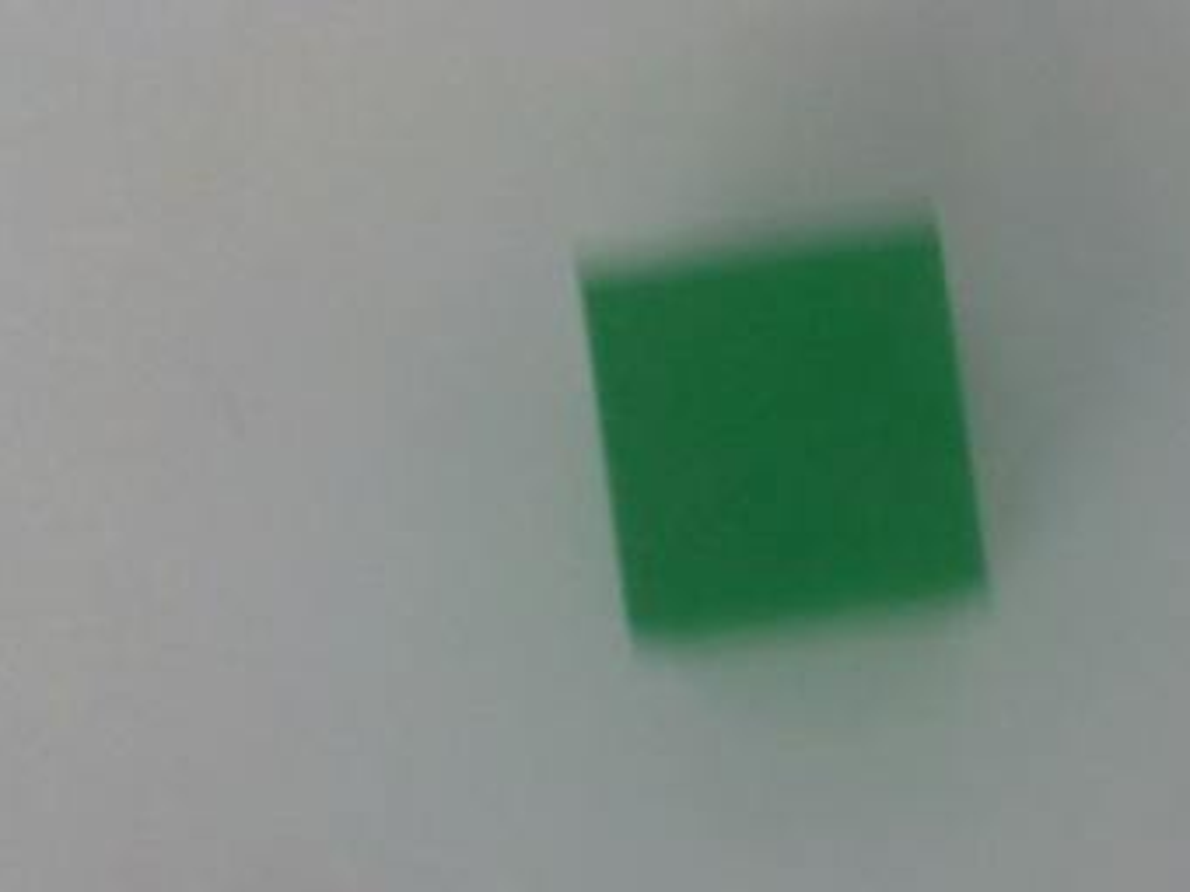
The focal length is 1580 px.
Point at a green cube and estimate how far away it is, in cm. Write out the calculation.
Pixel: (778, 428)
Endpoints: (602, 460), (962, 409)
Apparent size = √((962 − 602)² + (460 − 409)²) = 364 px
Actual size ≈ 4.6 cm
Depth = focal length × actual size ÷ apparent size = 1580 × 4.6 ÷ 364 = 20.0 cm
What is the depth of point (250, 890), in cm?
25.9
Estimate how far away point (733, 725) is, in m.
0.263
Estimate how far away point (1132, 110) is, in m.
0.269
